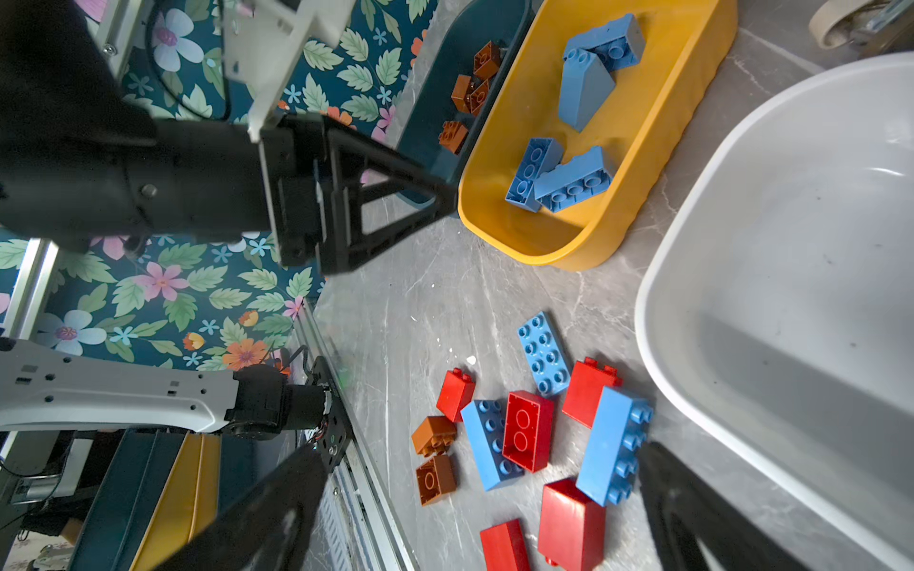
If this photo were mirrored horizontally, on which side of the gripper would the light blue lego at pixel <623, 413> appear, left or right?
left

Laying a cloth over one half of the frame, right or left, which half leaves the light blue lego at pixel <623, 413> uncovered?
left

